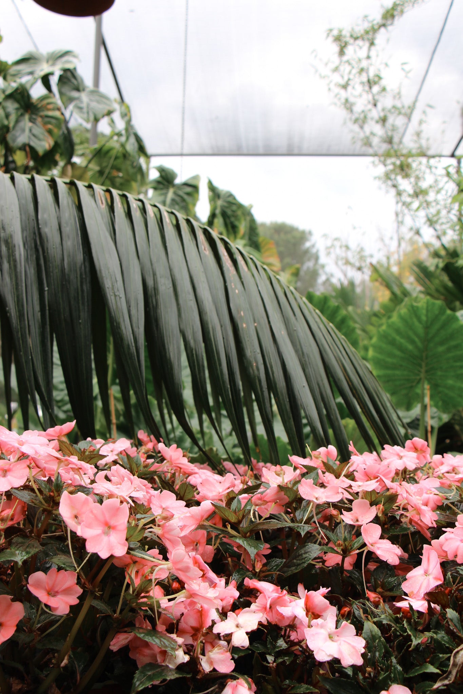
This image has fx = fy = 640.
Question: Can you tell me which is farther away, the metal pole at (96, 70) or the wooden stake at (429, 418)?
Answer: the metal pole

